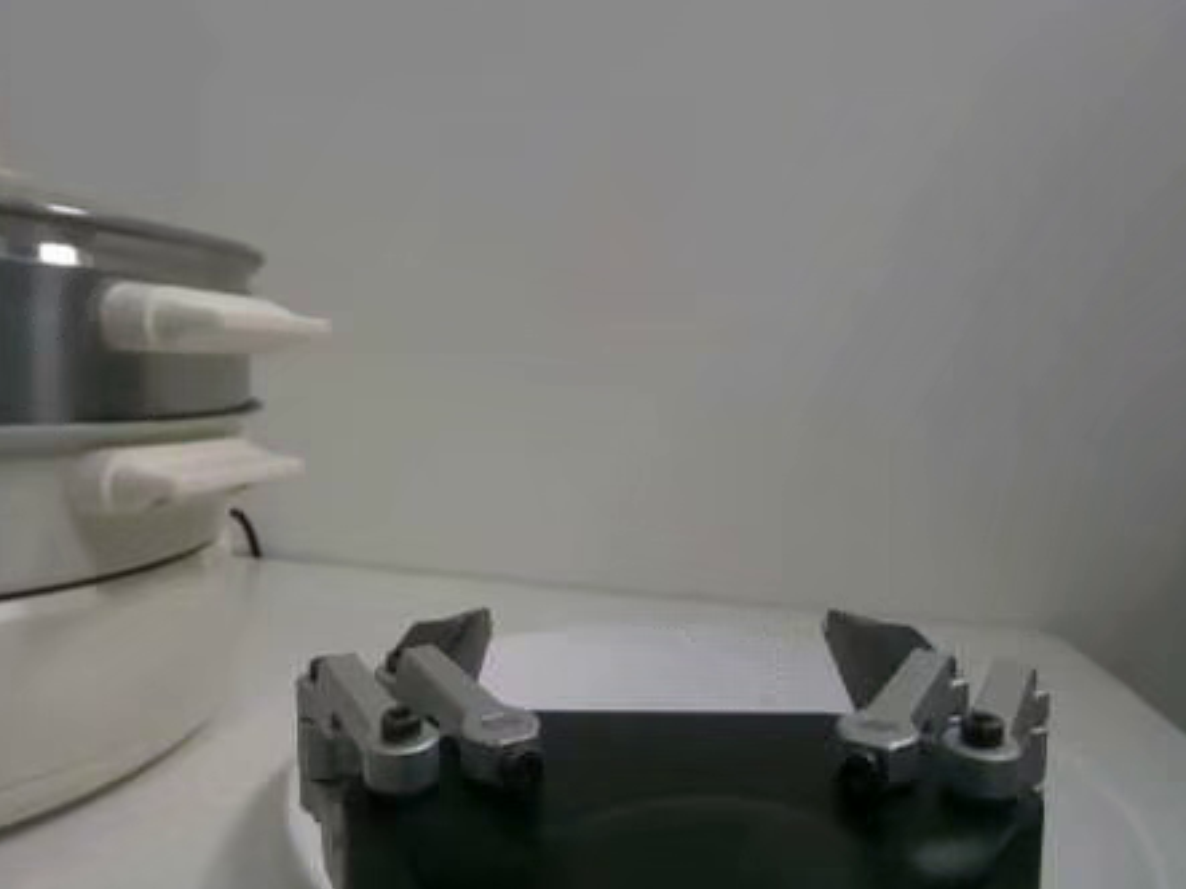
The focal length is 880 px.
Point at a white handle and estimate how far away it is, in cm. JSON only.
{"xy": [143, 477], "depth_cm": 30.3}
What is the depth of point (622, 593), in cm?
69.4
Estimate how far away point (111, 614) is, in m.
0.324
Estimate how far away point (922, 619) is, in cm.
68.6
